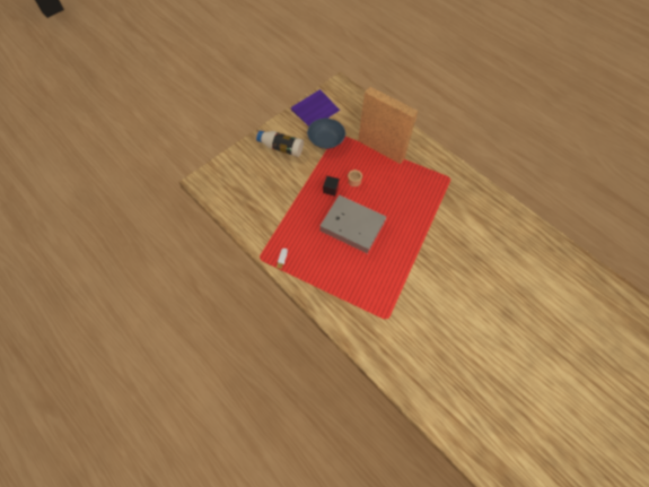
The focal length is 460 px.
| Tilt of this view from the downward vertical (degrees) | 28 deg |
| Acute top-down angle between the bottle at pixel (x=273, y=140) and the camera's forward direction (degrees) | 72 deg |
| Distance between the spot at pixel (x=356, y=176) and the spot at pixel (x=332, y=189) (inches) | 3 in |
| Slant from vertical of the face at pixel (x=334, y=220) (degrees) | 87 deg |
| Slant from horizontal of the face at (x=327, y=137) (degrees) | 2 deg |
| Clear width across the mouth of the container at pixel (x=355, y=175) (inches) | 1 in |
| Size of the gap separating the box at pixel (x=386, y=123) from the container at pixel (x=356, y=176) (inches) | 4 in |
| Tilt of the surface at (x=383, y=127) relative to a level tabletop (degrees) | 90 deg |
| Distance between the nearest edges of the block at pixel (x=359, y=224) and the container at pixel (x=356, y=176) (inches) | 2 in |
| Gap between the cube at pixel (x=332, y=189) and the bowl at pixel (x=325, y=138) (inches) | 3 in |
